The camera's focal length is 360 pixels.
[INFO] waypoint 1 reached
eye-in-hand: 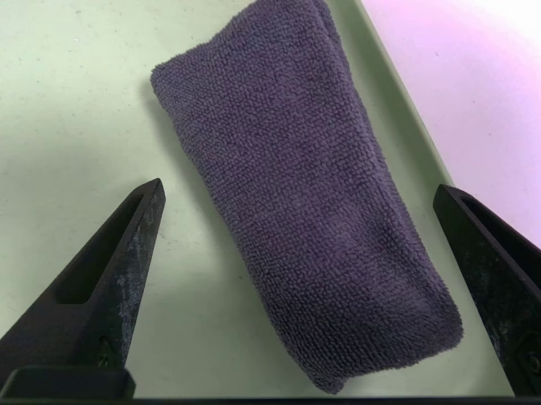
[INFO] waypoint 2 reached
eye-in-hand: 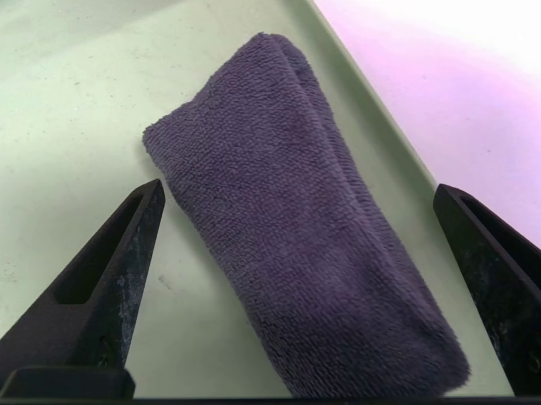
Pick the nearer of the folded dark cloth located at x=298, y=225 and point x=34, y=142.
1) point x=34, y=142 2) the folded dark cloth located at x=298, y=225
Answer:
2
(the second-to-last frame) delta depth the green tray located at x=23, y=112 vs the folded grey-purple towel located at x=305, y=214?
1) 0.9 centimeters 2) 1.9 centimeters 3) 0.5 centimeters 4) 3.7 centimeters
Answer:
4
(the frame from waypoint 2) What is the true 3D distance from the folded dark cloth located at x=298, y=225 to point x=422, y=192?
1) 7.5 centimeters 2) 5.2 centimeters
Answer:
1
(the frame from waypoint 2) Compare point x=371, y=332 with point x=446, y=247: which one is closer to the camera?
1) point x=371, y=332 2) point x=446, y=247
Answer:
1
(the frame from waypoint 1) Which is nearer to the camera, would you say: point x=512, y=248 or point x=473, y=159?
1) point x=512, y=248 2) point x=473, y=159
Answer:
1
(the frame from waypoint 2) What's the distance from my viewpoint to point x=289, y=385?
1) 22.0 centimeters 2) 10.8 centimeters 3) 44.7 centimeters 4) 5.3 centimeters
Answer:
2
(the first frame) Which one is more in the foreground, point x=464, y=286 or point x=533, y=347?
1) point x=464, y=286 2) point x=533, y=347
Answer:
2
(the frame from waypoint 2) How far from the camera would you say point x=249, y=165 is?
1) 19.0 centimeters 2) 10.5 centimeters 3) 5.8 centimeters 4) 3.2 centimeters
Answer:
2
